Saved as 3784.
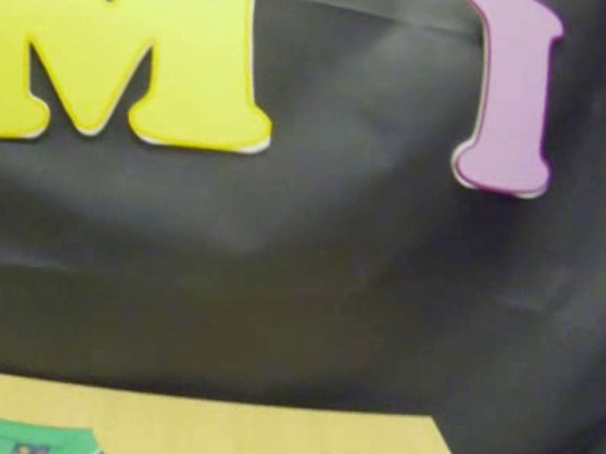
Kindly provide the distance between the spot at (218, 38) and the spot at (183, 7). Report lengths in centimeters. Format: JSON {"estimate_cm": 5.3}
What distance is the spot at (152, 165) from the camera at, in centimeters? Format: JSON {"estimate_cm": 51.8}
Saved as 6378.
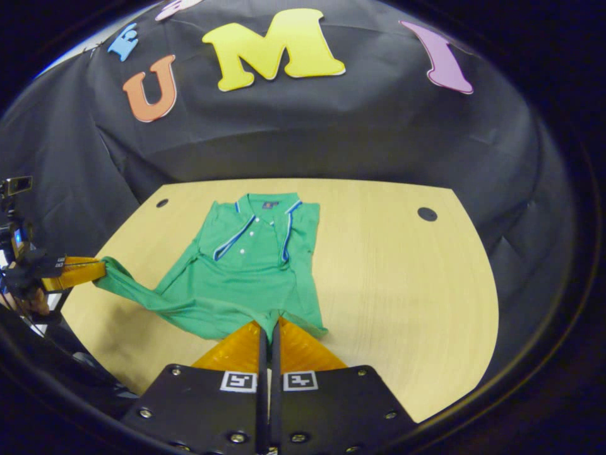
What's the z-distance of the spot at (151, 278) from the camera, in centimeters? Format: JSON {"estimate_cm": 35.0}
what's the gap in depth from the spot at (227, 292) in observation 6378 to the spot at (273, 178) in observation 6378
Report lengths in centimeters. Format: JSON {"estimate_cm": 30.5}
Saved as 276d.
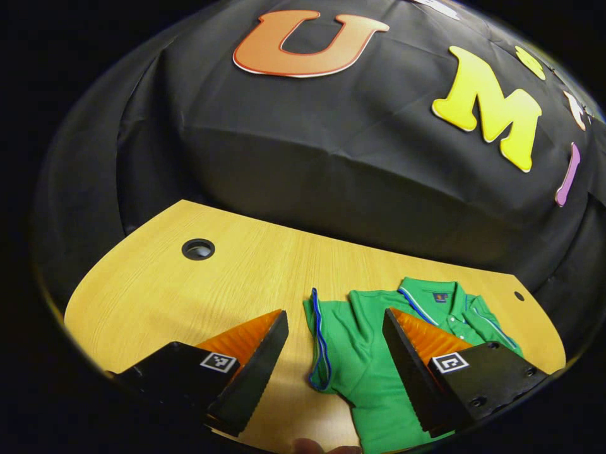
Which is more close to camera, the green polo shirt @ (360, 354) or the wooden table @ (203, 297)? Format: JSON {"estimate": "green polo shirt"}
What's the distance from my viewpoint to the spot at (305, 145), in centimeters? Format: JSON {"estimate_cm": 31.7}
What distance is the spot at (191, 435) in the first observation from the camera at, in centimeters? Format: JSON {"estimate_cm": 53.1}
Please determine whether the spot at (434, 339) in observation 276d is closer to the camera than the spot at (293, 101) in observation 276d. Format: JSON {"estimate": true}
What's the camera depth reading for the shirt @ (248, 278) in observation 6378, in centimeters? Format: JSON {"estimate_cm": 35.0}
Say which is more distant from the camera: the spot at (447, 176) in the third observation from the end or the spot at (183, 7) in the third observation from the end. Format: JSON {"estimate": "spot at (447, 176) in the third observation from the end"}
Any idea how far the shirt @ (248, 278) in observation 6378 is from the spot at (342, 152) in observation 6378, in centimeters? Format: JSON {"estimate_cm": 43.4}
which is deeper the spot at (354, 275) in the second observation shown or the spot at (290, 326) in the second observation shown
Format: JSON {"estimate": "spot at (354, 275) in the second observation shown"}
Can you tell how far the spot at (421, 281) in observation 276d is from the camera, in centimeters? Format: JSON {"estimate_cm": 30.9}
